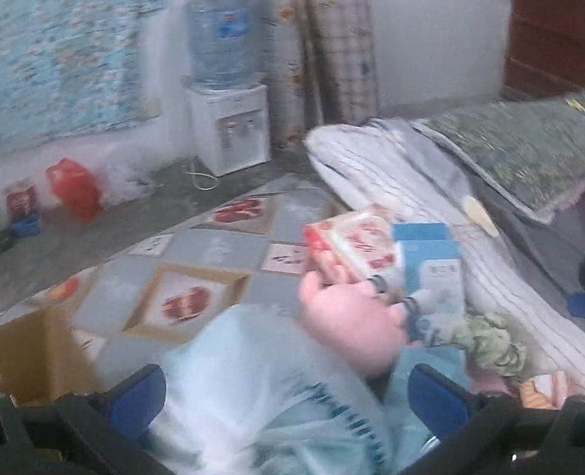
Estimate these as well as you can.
[request] The point at (x=51, y=260) — depth?
A) 1.3 metres
B) 5.7 metres
C) 2.8 metres
[reply] A
[request] Need depth of the point at (x=546, y=118) from the camera.
A) 1.3 metres
B) 0.7 metres
C) 0.4 metres
[reply] B
[request] Distance from the point at (x=99, y=9) to the point at (x=85, y=137)?
A) 0.6 metres
B) 0.9 metres
[reply] A
[request] In terms of distance from the camera, by what margin does the point at (x=501, y=0) exceed the point at (x=99, y=9)?
A) 0.6 metres
B) 0.4 metres
C) 0.3 metres
D) 0.9 metres
[reply] D
